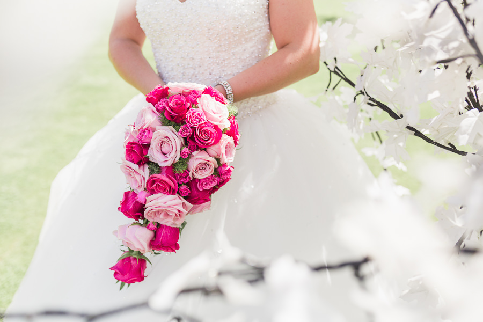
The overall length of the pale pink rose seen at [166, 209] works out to 84 millimeters.
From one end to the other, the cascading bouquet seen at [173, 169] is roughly 435 millimeters.
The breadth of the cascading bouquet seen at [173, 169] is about 206 millimeters.
